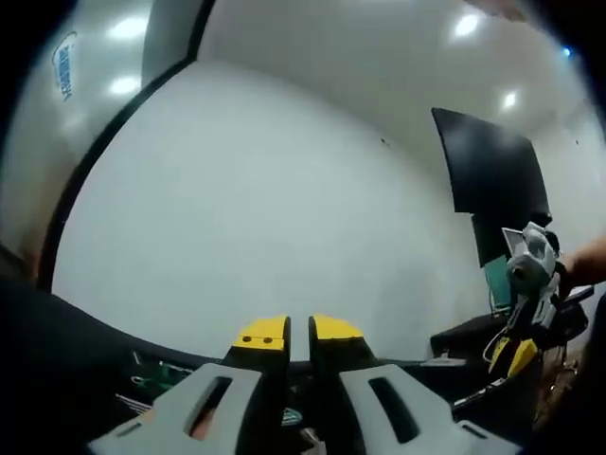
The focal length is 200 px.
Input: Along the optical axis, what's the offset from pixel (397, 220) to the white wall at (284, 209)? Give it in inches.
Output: -14.6 in.
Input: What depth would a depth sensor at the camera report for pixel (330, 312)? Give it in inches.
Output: 28.7 in.
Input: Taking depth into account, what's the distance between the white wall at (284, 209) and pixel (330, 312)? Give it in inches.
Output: 17.6 in.
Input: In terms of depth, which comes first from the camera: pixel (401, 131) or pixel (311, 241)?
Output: Pixel (311, 241).
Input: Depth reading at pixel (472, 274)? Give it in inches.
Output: 66.5 in.
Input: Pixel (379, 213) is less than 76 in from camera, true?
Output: Yes.
